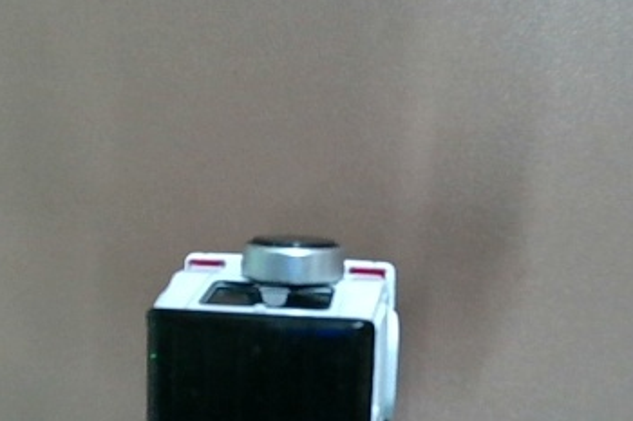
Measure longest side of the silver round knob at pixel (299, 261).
~0.8 inches

